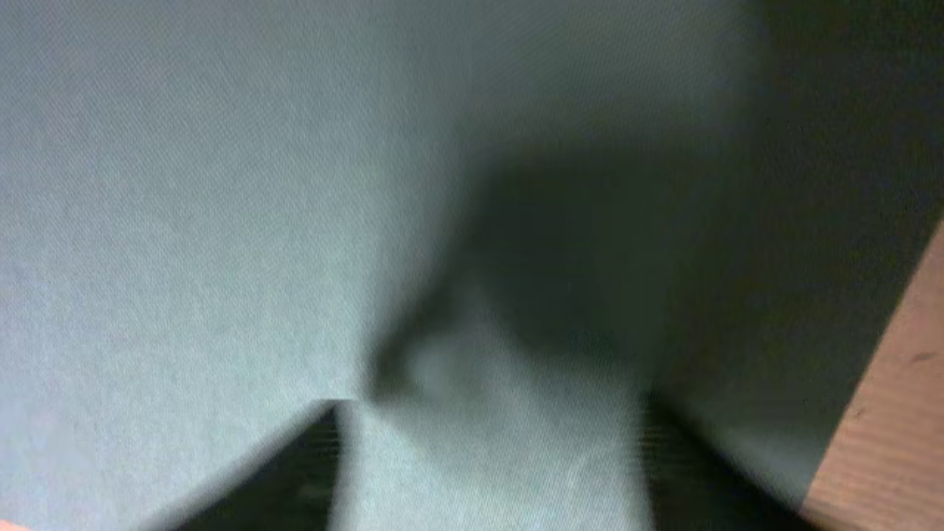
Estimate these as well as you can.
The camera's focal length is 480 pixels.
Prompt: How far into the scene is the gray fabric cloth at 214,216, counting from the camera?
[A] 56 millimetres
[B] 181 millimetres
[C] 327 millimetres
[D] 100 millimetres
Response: D

